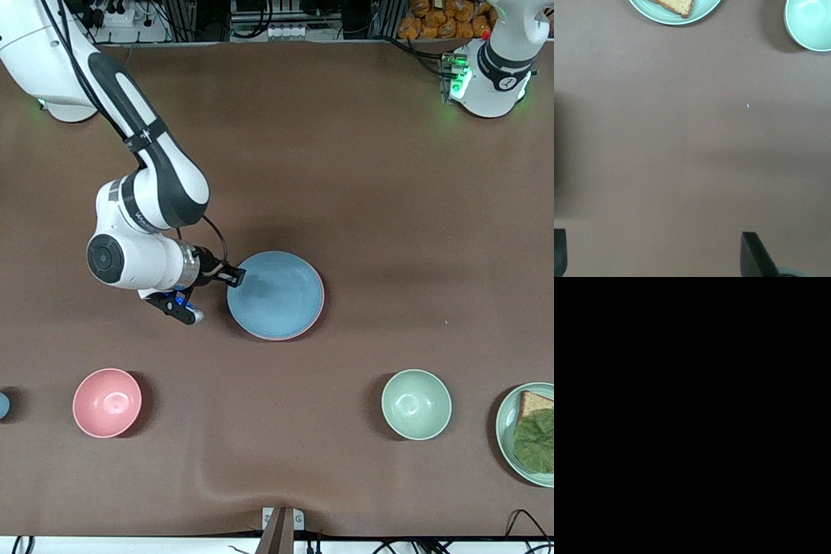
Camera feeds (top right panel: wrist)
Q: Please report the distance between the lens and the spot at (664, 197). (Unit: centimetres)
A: 62.3 centimetres
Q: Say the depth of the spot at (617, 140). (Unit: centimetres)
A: 59.2 centimetres
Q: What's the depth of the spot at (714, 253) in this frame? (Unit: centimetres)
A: 65.7 centimetres
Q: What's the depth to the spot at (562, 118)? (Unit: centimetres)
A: 57.7 centimetres
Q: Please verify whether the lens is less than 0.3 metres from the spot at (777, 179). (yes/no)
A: No
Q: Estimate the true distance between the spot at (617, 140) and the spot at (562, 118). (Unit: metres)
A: 0.119 metres
